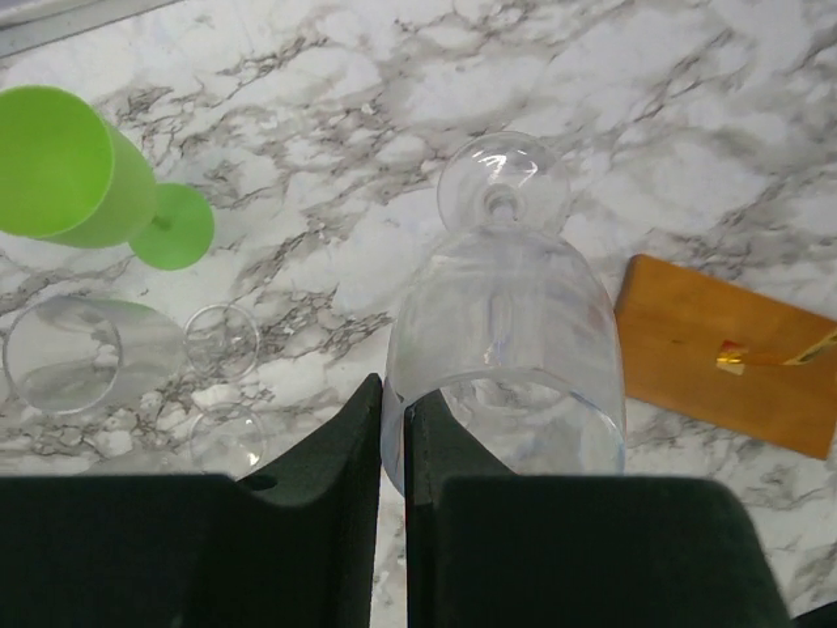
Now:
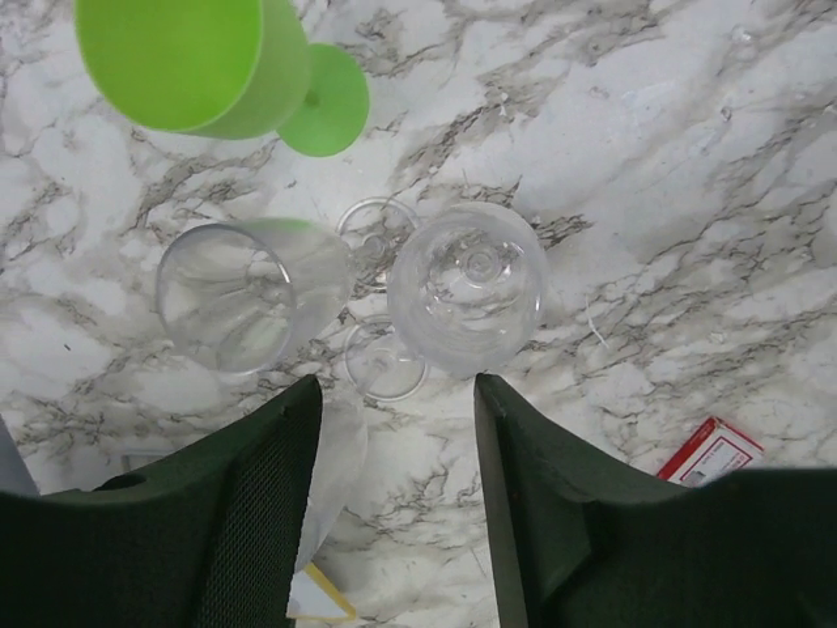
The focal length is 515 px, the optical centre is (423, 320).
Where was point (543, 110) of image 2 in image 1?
[351, 235]
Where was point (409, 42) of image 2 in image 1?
[247, 184]
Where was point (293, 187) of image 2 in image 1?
[145, 295]
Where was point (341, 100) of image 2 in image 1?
[190, 225]
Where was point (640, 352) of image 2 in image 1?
hidden
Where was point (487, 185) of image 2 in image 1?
[311, 291]
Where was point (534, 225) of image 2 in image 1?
[350, 321]
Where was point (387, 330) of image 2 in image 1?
[229, 416]
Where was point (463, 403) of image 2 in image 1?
hidden
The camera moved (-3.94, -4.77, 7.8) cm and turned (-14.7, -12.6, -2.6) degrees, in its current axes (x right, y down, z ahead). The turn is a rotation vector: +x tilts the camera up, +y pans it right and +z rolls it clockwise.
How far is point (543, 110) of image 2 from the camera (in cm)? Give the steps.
Same point in image 1: (351, 235)
Lens distortion: small
With the camera's turn undone = (351, 235) rotated by (14.7, 12.6, 2.6) degrees = (472, 90)
Disparity in x = 472 − 543 = -71 px
Pixels from centre = 472 − 423 = 49 px
Depth = (focal length × move right − pixels from centre × move ahead) ÷ disparity = (515 × (-3.94) − 49 × 7.8) ÷ (-71) = (-2029.1 − 382.2) ÷ (-71) = -2411.3 ÷ (-71) = 34.0 cm
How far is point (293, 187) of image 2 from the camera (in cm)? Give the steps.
Same point in image 1: (145, 295)
Lens distortion: small
With the camera's turn undone = (145, 295) rotated by (14.7, 12.6, 2.6) degrees = (273, 156)
Disparity in y = 156 − 187 = -31 px
Pixels from centre = 156 − 320 = -164 px
Depth = (focal length × move down − pixels from centre × move ahead) ÷ disparity = (515 × (-4.77) − (-164) × 7.8) ÷ (-31) = (-2456.55 − (-1279.2)) ÷ (-31) = -1177.35 ÷ (-31) = 38.0 cm
